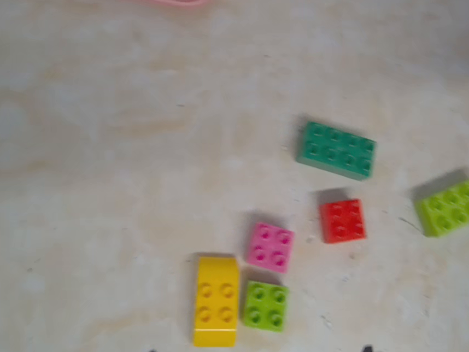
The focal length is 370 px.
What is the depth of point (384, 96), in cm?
34.1
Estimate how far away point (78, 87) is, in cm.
29.8
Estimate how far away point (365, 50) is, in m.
0.346
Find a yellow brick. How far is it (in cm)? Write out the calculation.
Position in the image: (217, 269)
Opposite edges: (196, 300), (237, 303)
Span in the image = sqrt((237 - 196)**2 + (303 - 300)**2) = 41 px
Actual span ~ 3.1 cm
Depth = focal length * actual span / span in the image = 370 * 3.1 / 41 = 28.0 cm
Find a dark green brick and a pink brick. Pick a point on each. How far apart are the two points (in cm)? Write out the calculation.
Dark green brick: pixel (333, 150), depth ~ 30.2 cm
Pink brick: pixel (271, 239), depth ~ 28.5 cm
Difference in the image plane ~ 8.3 cm
Depth difference = 30.2 - 28.5 = 1.7 cm
Straight-line distance = sqrt(difference in the image plane**2 + depth difference**2) = sqrt(8.3**2 + 1.7**2) = 8.5 cm
